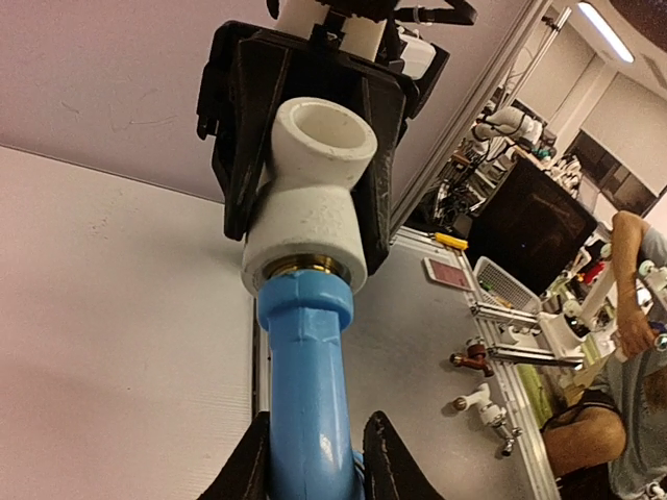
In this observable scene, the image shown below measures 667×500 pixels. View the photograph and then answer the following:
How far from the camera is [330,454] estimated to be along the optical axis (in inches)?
2.61

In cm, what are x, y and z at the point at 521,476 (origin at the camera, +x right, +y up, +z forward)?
(36.8, -43.6, 49.4)

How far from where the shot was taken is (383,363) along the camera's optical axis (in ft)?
1.893

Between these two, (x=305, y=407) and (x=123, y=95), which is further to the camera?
(x=123, y=95)

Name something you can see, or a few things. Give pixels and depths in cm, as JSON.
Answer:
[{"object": "blue faucet", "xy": [307, 385], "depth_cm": 7.5}, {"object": "white fitting", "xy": [307, 198], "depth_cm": 9.8}]

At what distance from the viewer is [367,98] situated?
0.135 m

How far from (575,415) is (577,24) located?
15.912 feet

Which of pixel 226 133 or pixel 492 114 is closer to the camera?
pixel 226 133

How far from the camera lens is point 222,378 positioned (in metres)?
0.451

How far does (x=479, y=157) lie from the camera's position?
91.92 inches

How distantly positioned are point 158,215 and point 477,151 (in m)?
2.270

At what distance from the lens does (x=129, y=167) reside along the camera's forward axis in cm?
64.9

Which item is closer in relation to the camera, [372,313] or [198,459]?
[198,459]

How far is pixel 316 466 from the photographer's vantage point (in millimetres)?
63

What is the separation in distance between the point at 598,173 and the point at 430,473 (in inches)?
206.60

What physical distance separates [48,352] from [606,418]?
39.00 inches

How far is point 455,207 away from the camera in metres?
2.714

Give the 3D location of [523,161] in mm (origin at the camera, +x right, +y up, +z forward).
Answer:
(891, 365, 1392)
